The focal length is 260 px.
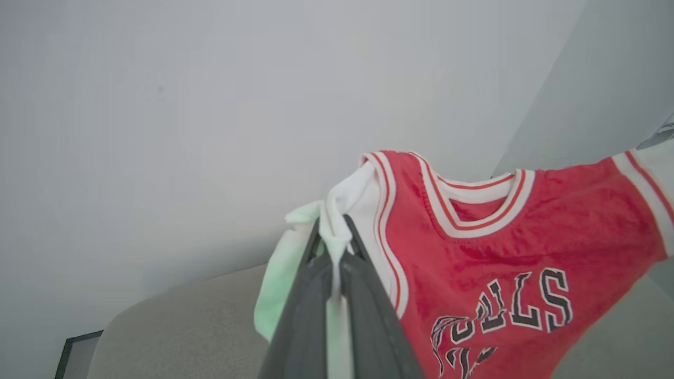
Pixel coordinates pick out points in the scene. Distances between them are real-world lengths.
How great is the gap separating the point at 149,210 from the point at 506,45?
709mm

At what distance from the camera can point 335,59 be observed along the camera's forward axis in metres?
0.379

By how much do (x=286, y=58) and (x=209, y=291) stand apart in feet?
1.396

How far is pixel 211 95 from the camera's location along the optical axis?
36.9cm

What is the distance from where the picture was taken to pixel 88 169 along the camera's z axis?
0.399 m

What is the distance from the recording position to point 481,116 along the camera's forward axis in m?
0.529

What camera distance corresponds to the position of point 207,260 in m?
0.625

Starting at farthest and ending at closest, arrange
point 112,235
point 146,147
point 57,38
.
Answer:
point 112,235
point 146,147
point 57,38

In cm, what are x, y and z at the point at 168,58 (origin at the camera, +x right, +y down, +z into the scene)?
(-21.4, -15.9, 32.4)

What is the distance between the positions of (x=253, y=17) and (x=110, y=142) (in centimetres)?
28.4

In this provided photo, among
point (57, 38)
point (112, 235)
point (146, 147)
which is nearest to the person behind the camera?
point (57, 38)

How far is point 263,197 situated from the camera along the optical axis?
0.529 m

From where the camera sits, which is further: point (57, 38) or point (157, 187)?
point (157, 187)

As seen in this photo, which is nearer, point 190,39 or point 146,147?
point 190,39

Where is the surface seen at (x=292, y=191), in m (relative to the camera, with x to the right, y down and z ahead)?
(-0.090, 0.019, 0.538)

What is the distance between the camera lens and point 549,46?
1.482 feet

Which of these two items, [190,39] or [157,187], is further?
[157,187]

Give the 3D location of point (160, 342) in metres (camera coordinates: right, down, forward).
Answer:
(-0.286, 0.262, 0.407)

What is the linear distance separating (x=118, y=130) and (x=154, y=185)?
0.114m

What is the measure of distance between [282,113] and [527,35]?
1.432ft

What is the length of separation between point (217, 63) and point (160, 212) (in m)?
0.321

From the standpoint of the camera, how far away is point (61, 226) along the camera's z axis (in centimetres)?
46.1

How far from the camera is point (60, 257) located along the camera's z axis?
1.683 feet
